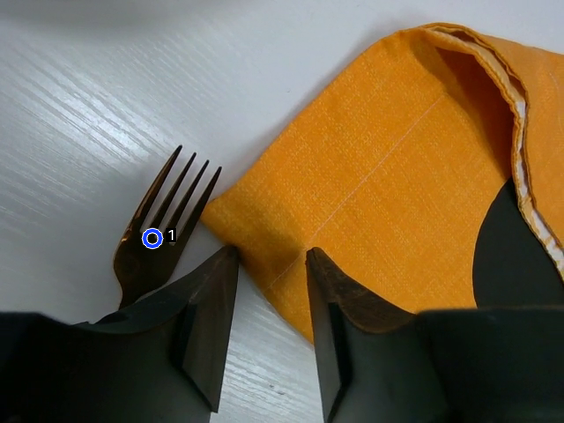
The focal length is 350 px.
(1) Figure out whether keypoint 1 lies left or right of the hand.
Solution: Left
